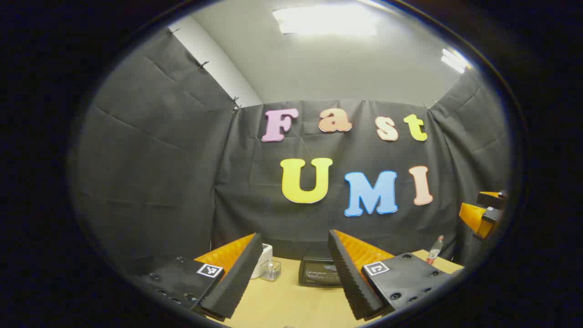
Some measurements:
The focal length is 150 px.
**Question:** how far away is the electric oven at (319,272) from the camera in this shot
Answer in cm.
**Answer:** I'd estimate 44.3 cm.

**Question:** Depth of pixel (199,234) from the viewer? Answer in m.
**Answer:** About 0.771 m from the camera.

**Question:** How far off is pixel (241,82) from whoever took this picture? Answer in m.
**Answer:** 2.075 m from the camera.

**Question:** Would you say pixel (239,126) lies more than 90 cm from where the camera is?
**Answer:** yes

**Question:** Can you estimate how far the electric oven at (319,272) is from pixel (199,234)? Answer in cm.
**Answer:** Approximately 83.3 cm.

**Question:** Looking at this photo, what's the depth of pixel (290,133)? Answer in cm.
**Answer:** That's 115.3 cm.

